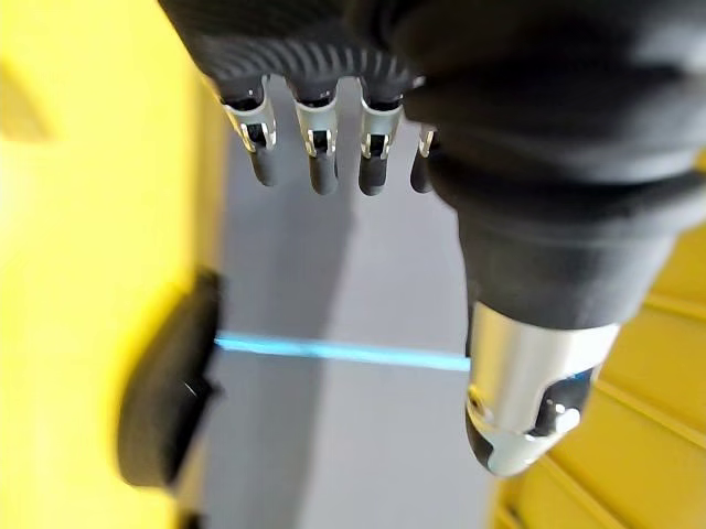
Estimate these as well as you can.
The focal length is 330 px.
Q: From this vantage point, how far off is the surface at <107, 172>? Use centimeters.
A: About 20.5 centimeters from the camera.
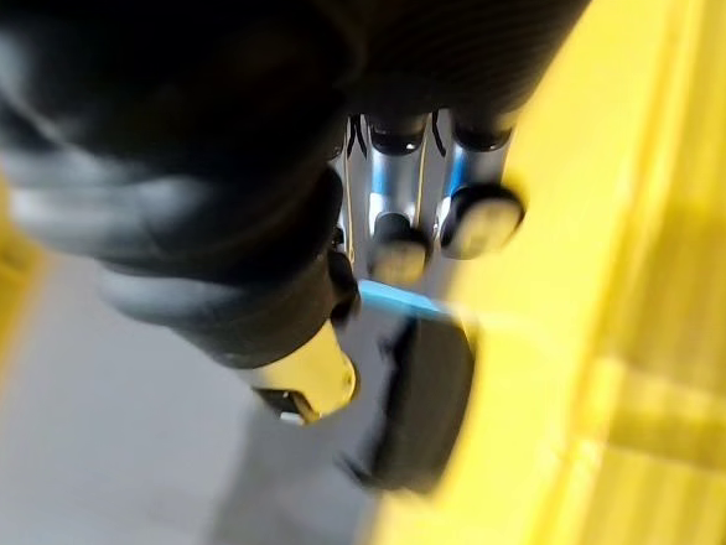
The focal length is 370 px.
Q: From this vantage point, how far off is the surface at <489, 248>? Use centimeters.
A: About 11.8 centimeters from the camera.
